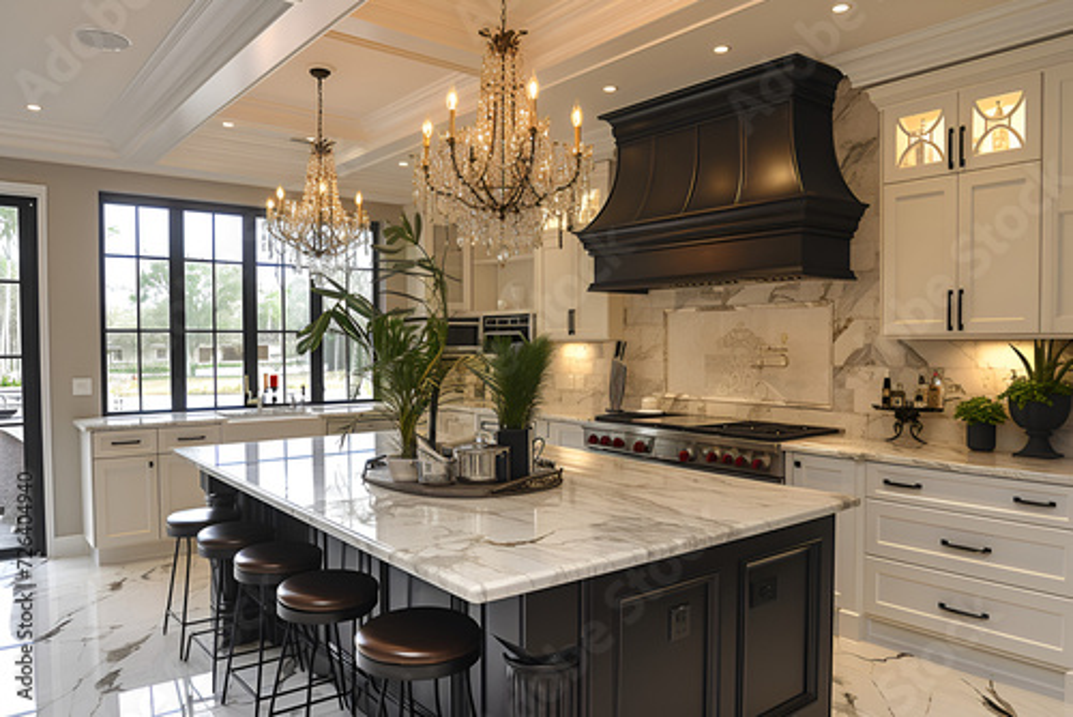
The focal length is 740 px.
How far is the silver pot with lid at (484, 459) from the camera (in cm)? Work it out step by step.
Opposite edges: (454, 459), (509, 459)
True span ≈ 20.2 cm
Span in the image = 509 - 454 = 55 px
Depth = focal length × true span / span in the image = 740 × 20.2 / 55 = 271.8 cm
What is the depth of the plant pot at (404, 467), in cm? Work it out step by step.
Opposite edges: (387, 467), (418, 467)
True span ≈ 11.8 cm
Span in the image = 418 - 387 = 31 px
Depth = focal length × true span / span in the image = 740 × 11.8 / 31 = 281.7 cm
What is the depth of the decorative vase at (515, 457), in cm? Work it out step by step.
Opposite edges: (514, 428), (514, 480)
True span ≈ 19.4 cm
Span in the image = 480 - 428 = 52 px
Depth = focal length × true span / span in the image = 740 × 19.4 / 52 = 276.1 cm
